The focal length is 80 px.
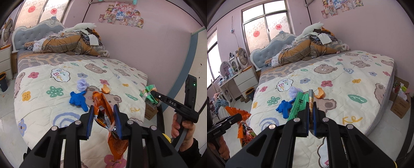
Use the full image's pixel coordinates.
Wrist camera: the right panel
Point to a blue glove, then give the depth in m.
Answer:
(284,108), 0.367 m

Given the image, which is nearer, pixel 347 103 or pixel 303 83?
pixel 347 103

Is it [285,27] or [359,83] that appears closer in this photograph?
[359,83]

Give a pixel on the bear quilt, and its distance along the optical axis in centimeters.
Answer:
[349,82], 47.7 centimeters

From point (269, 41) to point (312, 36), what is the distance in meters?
1.378

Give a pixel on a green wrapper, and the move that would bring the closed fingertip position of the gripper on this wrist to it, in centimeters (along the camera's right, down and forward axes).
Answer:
(299, 104), offset (-1.9, -0.4, -0.8)

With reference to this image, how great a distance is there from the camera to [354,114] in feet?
0.902

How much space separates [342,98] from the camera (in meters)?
0.371

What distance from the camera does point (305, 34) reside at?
4.801 ft

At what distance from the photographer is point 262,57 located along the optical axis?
1685mm

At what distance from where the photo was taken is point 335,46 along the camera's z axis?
4.338 ft

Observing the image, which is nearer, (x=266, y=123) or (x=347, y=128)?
(x=347, y=128)

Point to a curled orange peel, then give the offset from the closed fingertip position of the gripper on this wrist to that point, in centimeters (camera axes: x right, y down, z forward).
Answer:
[320,94], offset (5.1, 1.8, 28.1)

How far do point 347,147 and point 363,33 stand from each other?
1708 millimetres

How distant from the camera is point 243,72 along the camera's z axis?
1.347 meters

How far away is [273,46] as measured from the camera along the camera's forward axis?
175.3 centimetres

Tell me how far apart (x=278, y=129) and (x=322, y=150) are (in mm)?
220

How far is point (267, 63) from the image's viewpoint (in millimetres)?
1659

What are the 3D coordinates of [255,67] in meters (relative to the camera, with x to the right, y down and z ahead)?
(-1.450, -0.441, 1.698)

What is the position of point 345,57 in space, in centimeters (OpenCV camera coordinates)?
(49.4, -37.6, 100.7)

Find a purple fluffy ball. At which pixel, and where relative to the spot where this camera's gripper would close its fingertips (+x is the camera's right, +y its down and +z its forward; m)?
(294, 92), offset (-0.094, 0.012, 0.313)

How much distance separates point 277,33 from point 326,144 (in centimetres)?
263.4
